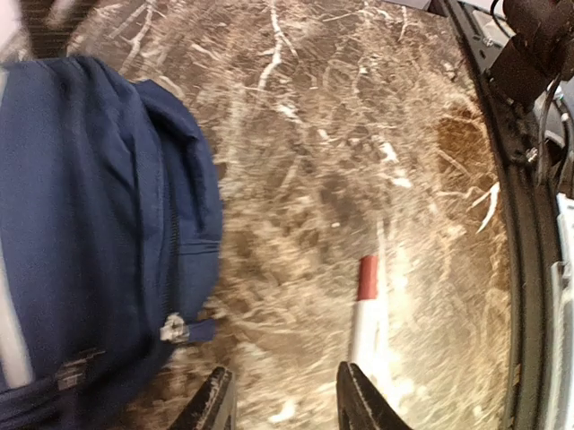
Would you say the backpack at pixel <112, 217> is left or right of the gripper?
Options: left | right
left
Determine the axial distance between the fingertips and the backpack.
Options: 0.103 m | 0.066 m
0.066 m
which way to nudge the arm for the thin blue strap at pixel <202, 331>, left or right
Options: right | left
left
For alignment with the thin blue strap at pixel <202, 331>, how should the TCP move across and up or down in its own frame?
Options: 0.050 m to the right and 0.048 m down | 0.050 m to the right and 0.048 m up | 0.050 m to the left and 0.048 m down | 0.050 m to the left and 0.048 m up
0.050 m to the left and 0.048 m down
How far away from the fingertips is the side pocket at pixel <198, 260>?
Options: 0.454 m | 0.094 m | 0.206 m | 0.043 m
0.094 m
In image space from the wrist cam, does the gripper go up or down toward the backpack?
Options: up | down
up
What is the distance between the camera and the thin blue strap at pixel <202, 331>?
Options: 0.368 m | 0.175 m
0.175 m
